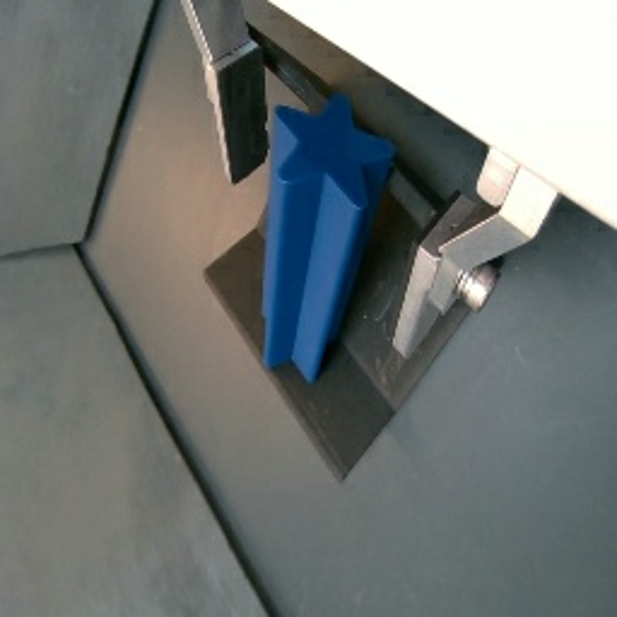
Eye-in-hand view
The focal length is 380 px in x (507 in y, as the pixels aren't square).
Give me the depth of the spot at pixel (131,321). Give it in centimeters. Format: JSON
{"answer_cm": 32.8}
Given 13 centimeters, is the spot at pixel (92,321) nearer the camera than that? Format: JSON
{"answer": false}
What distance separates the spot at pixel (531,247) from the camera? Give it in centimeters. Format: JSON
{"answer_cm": 16.7}
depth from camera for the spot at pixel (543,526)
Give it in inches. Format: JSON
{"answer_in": 6.8}
